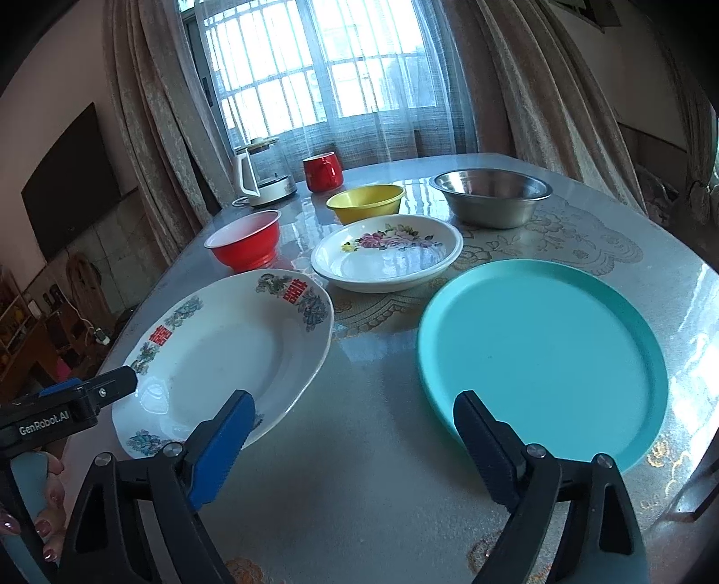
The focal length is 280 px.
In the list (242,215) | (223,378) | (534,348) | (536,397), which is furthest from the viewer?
(242,215)

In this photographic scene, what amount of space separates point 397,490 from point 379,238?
0.276 m

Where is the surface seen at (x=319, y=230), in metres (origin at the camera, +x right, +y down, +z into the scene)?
(-0.053, -0.128, 0.412)

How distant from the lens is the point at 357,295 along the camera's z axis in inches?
10.08

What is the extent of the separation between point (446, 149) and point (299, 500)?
1256 millimetres

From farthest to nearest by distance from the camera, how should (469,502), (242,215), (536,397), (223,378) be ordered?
1. (242,215)
2. (223,378)
3. (536,397)
4. (469,502)

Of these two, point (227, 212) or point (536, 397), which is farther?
point (227, 212)

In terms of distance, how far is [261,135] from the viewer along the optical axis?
1159mm

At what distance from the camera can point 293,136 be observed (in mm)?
934

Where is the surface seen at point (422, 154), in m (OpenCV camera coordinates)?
(0.297, -0.683, 1.022)

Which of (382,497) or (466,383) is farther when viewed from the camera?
(466,383)

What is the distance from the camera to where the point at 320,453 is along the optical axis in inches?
5.72

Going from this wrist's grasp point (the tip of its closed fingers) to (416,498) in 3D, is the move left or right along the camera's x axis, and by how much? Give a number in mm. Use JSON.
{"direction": "right", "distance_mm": 31}

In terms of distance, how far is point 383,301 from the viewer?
0.242 metres

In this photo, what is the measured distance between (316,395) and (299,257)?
0.218 m

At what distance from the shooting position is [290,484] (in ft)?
0.431

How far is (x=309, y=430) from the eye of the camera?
159 mm

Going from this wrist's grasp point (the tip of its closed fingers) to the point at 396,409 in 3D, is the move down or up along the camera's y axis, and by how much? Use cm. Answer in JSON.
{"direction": "down", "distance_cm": 2.2}

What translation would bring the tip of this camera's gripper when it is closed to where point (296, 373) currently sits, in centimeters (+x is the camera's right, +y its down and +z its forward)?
(-3.6, 0.0, 3.3)

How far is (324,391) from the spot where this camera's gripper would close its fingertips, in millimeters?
58

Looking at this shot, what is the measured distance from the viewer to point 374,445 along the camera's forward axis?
0.143m

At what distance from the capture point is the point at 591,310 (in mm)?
169

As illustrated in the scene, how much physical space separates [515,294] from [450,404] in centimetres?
12.2

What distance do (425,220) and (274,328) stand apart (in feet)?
0.683

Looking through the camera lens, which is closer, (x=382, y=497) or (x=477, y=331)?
(x=382, y=497)

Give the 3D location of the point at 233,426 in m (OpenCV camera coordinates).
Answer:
(-0.044, 0.042, 0.090)

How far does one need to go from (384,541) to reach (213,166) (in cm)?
118.0
